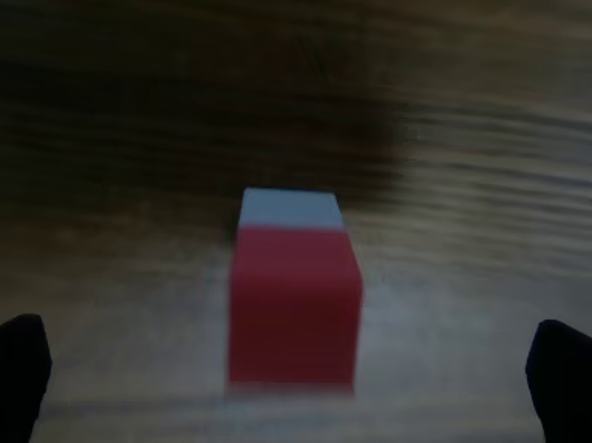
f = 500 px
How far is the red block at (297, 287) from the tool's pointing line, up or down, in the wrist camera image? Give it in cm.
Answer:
The red block at (297, 287) is 1.4 cm up.
